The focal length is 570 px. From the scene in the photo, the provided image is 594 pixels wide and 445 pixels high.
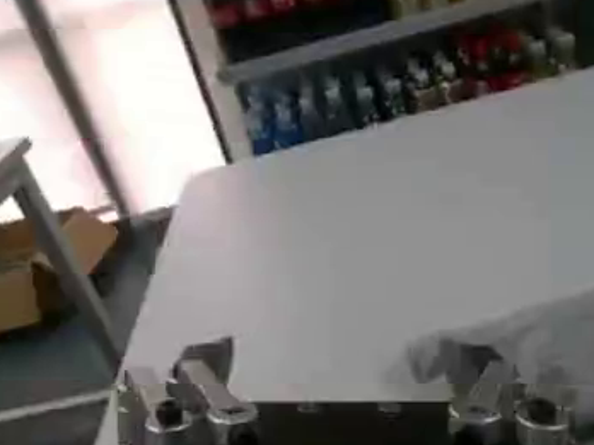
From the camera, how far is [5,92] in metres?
2.046

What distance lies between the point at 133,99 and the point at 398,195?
5.641 ft

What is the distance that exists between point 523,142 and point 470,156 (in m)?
0.051

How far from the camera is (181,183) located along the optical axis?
2196mm

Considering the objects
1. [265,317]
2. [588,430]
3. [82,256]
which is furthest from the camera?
[82,256]

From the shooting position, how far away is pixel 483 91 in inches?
54.56

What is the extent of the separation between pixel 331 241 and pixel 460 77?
3.432ft

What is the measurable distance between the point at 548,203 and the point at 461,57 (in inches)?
42.26

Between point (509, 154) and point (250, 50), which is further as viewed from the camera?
point (250, 50)

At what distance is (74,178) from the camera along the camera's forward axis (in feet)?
7.255

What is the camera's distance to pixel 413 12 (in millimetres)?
1313

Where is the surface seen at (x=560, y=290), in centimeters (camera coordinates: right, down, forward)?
(16.7, 4.3, 35.4)

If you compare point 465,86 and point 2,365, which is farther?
point 2,365

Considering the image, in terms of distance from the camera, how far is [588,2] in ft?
4.275

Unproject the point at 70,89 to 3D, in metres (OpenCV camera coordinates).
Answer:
(-0.803, -0.473, 1.998)

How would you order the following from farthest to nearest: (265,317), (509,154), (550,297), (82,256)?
(82,256) → (509,154) → (265,317) → (550,297)

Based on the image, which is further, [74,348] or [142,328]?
[74,348]

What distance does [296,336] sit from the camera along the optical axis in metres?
0.389

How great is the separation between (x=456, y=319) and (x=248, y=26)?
1146 mm

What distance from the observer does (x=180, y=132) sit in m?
2.094

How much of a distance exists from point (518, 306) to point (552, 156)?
20.0 cm

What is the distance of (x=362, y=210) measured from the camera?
0.505m

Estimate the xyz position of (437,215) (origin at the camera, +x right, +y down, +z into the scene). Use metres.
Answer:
(0.116, -0.006, 0.463)
